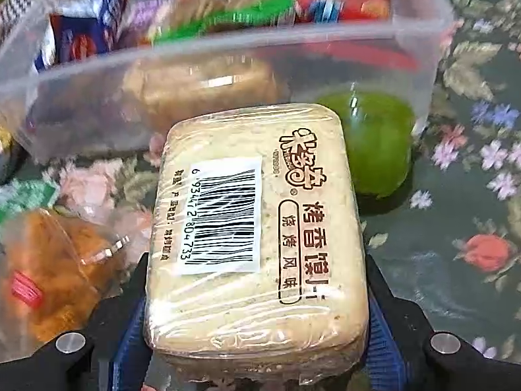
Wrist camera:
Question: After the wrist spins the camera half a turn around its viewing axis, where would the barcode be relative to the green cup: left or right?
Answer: Right.

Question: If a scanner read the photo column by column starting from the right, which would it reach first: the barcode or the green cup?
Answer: The green cup.

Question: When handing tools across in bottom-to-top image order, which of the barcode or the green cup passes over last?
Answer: The green cup.

